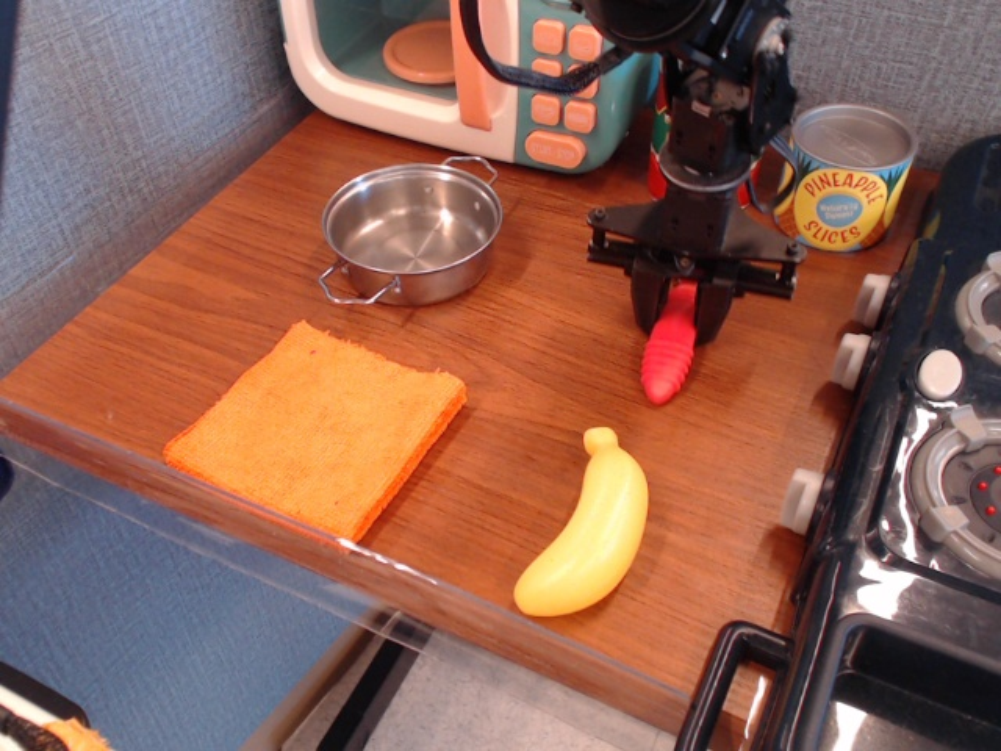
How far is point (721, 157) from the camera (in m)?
0.40
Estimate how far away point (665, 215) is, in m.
0.44
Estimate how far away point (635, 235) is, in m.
0.46
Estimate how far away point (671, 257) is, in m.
0.47
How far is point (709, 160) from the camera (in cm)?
40.2
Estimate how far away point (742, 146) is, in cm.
40.1
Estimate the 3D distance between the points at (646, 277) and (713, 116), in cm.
10.1
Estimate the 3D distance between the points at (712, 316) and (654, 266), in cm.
3.9
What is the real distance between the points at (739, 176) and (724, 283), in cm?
6.1
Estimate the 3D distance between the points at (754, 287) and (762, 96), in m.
0.11
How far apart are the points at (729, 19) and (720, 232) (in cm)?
11.8
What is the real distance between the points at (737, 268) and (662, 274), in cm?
3.6
